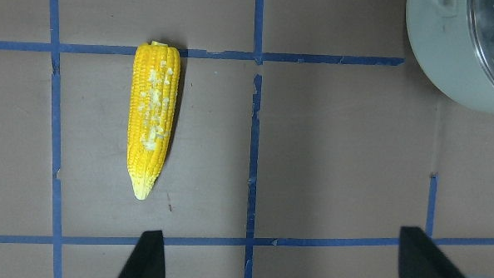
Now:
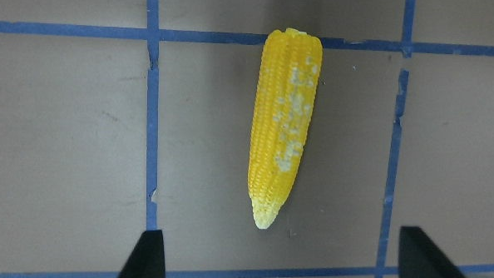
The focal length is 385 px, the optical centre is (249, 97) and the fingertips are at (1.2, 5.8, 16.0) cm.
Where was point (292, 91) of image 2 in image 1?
[151, 88]
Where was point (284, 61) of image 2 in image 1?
[144, 64]
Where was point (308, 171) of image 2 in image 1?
[182, 156]
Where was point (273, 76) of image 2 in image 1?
[138, 76]
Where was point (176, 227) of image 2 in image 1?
[75, 199]
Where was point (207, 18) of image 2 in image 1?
[96, 35]
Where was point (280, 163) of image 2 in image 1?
[145, 144]
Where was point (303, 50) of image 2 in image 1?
[158, 56]
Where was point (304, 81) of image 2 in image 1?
[160, 80]
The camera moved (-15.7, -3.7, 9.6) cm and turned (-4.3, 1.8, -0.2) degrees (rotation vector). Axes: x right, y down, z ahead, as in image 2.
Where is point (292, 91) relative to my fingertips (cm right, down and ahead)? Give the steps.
Match in image 1: (151, 88)
Lens distortion: small
Without the rotation = (151, 88) rotated by (4.3, -1.8, 0.2) degrees = (138, 58)
Disparity in x = 138 - 292 = -154 px
Pixels from centre = 138 - 249 = -111 px
Depth = (focal length * move right - pixels from centre * move ahead) / disparity = (385 * (-15.7) - (-111) * 9.6) / (-154) = (-6044.5 - (-1065.6)) / (-154) = -4978.9 / (-154) = 32.3 cm
Right of the camera = (x - centre x) * depth / focal length = (292 - 249) * 32.3 / 385 = 3.6 cm
Down from the camera = (y - centre y) * depth / focal length = (91 - 97) * 32.3 / 385 = -0.5 cm
Offset = (right, down, depth) - fingertips = (3.6, -0.5, 32.3) - (1.2, 5.8, 16.0) = (2.4, -6.3, 16.3) cm
Between the fingers? no
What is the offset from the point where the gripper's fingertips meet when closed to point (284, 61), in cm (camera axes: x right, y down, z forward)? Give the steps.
Match in image 1: (144, 64)
Lens distortion: small
Without the rotation = (144, 64) rotated by (4.3, -1.8, 0.2) degrees = (130, 34)
Disparity in x = 130 - 284 = -154 px
Pixels from centre = 130 - 249 = -119 px
Depth = (focal length * move right - pixels from centre * move ahead) / disparity = (385 * (-15.7) - (-119) * 9.6) / (-154) = (-6044.5 - (-1142.4)) / (-154) = -4902.1 / (-154) = 31.8 cm
Right of the camera = (x - centre x) * depth / focal length = (284 - 249) * 31.8 / 385 = 2.9 cm
Down from the camera = (y - centre y) * depth / focal length = (61 - 97) * 31.8 / 385 = -3.0 cm
Offset = (right, down, depth) - fingertips = (2.9, -3.0, 31.8) - (1.2, 5.8, 16.0) = (1.7, -8.8, 15.8) cm
Between the fingers? no
